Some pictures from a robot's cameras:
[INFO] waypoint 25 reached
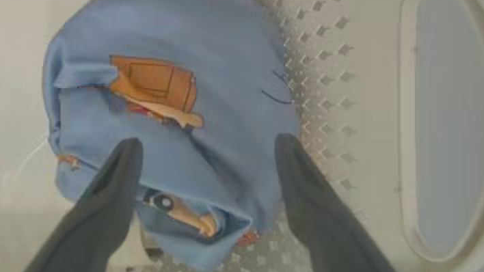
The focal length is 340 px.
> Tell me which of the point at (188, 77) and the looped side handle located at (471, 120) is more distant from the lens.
the looped side handle located at (471, 120)
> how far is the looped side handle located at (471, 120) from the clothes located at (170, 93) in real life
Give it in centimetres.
28.5 cm
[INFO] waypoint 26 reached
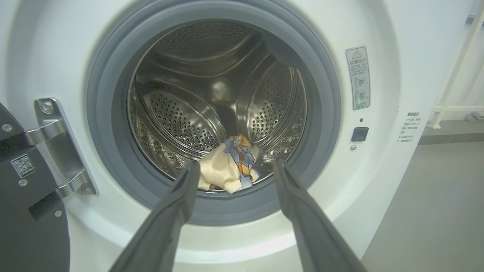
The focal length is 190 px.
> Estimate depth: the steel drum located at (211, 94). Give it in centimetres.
55.6 cm
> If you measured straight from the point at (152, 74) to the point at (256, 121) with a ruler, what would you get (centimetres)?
34.9 cm
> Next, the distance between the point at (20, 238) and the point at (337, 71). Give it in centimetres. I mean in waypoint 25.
22.3 cm
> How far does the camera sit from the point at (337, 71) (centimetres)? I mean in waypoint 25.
16.4 cm
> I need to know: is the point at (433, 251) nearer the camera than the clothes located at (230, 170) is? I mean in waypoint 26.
no
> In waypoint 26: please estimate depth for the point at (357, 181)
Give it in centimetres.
30.0 cm
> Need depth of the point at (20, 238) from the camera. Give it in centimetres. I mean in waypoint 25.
22.0 cm
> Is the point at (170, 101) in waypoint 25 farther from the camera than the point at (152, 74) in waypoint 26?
no
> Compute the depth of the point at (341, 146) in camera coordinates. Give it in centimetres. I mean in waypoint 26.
28.0 cm
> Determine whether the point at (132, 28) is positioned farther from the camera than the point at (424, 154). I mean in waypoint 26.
no
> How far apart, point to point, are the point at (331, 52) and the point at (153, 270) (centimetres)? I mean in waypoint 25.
16.1 cm
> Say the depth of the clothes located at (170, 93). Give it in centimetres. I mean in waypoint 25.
15.8 cm
